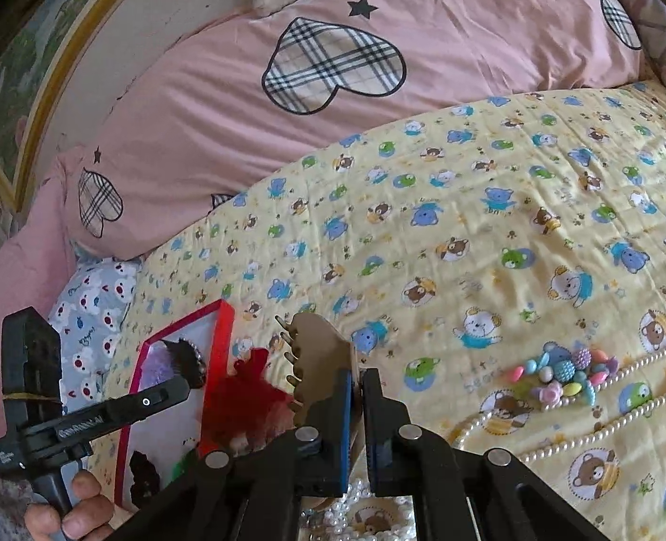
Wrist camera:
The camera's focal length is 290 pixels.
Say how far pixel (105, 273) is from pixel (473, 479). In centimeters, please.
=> 83.5cm
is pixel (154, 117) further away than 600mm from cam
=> No
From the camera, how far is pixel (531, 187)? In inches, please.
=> 8.8in
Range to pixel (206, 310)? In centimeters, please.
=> 38.1cm
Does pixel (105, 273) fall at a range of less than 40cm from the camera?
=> No
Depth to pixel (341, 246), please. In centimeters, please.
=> 33.5cm
